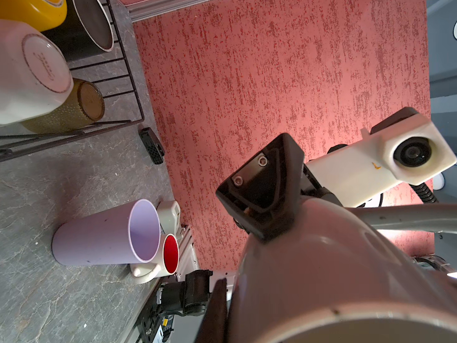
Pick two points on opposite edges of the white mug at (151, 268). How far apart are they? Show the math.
True size ≈ 11.6 cm
Opposite edges: (137, 282), (177, 245)
Size in pixels = √((177 - 137)² + (282 - 245)²) = 54 px
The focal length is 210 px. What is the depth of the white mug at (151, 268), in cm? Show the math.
Distance = focal length · true size / size in pixels = 210 · 11.6 / 54 = 45.1 cm
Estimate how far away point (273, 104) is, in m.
0.753
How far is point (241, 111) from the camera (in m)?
0.762
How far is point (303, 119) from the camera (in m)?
0.757
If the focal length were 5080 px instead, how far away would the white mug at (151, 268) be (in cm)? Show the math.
Distance = focal length · true size / size in pixels = 5080 · 11.6 / 54 = 1091.3 cm
